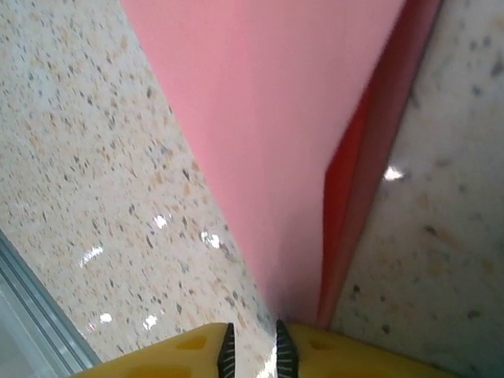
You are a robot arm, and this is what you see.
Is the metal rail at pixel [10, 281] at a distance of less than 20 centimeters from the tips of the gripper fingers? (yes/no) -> No.
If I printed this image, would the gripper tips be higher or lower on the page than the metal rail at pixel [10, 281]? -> Lower.
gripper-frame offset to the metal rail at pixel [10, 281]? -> Left: 18.8 centimeters; down: 12.9 centimeters; forward: 18.0 centimeters.
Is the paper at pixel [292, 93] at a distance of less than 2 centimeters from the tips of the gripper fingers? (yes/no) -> No.
